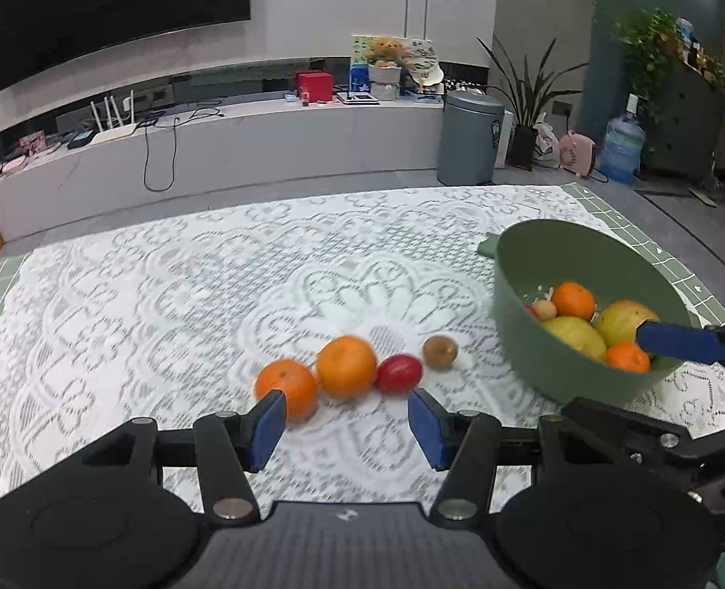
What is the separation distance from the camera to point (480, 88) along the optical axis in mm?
1730

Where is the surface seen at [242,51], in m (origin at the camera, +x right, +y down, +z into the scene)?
(-0.502, -1.053, 1.341)

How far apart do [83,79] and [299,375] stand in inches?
69.67

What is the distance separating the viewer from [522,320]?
0.814 ft

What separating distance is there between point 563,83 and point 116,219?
2.466 metres

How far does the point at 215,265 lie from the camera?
15.75 inches

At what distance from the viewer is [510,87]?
1.668m

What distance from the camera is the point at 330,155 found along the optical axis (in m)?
1.527

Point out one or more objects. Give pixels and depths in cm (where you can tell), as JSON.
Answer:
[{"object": "red fruit", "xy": [399, 372], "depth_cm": 27.1}, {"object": "orange", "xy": [288, 386]}, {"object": "lace-covered worktop", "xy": [149, 292]}, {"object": "small brown kiwi", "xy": [440, 352], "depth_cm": 29.4}]

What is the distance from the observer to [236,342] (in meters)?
0.316

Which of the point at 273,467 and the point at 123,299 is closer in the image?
the point at 273,467

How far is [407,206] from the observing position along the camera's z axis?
0.519 m

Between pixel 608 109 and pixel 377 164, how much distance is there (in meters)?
1.811

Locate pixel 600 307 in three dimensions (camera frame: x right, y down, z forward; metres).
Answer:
(0.257, 0.012, 0.355)

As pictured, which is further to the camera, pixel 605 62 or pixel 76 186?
pixel 605 62

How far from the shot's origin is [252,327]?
33.1 cm

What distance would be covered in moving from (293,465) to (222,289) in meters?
0.203

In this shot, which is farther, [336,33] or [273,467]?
[336,33]
